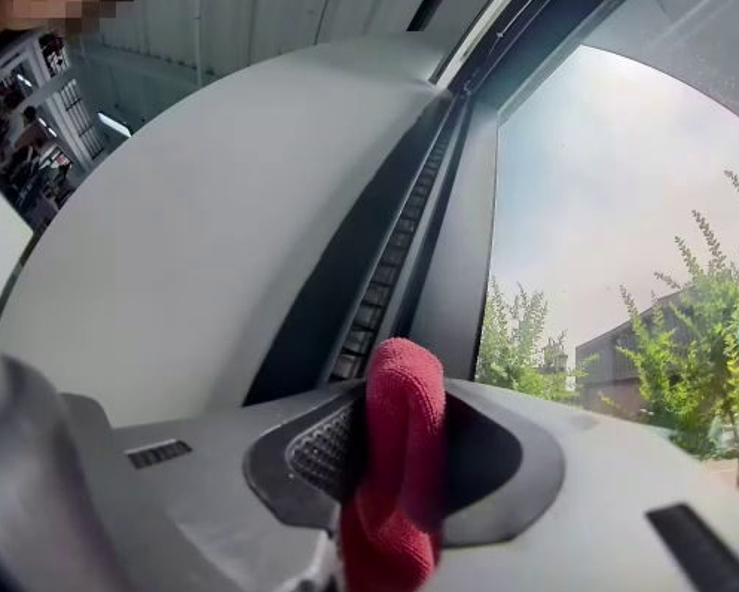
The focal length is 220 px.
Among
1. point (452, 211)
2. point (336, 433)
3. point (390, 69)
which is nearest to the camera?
point (336, 433)

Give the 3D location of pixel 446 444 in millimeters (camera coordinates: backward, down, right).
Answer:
(-79, 60, 29)

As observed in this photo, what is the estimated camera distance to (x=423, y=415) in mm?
76

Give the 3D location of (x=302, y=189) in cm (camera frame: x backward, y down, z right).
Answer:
(-18.4, -9.2, -6.1)

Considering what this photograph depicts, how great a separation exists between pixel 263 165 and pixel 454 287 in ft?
0.630

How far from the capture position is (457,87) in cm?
30.4

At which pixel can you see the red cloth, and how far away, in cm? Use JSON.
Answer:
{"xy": [397, 466], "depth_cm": 8.3}

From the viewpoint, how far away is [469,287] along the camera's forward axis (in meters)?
0.154

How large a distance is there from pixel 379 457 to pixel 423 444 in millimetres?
22

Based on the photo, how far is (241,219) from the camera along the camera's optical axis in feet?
0.524

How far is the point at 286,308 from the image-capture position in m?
0.155

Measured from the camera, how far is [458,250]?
161 millimetres

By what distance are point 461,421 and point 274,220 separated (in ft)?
0.586

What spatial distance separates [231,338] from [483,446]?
149 mm

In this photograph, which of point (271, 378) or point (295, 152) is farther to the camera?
point (295, 152)

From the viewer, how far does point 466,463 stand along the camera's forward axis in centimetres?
7.0

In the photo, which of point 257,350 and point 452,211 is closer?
point 257,350

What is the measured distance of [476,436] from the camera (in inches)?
2.63
